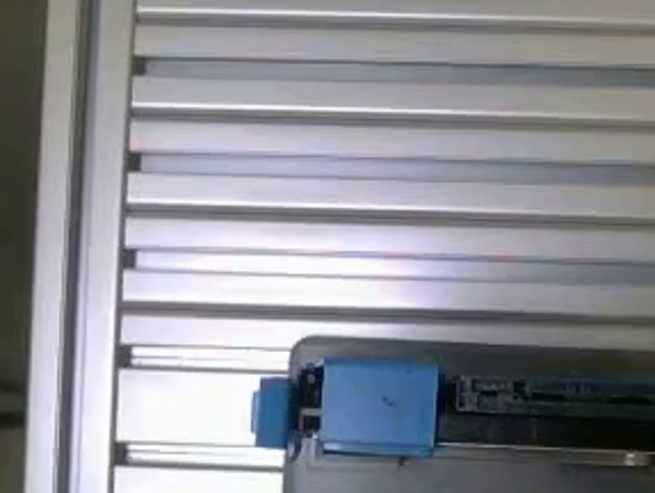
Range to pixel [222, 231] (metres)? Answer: The camera is separated from pixel [222, 231] by 0.375 m.
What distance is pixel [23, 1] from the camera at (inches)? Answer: The z-distance from the camera to pixel [23, 1] is 51.9 in.
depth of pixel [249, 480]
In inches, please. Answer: Measured from the camera, pixel [249, 480] is 14.1 in away.
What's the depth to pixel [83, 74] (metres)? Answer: The depth of pixel [83, 74] is 0.395 m.
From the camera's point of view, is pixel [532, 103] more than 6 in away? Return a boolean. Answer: true
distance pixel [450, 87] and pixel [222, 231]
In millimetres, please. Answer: The distance separating pixel [450, 87] and pixel [222, 231] is roughly 110 mm.
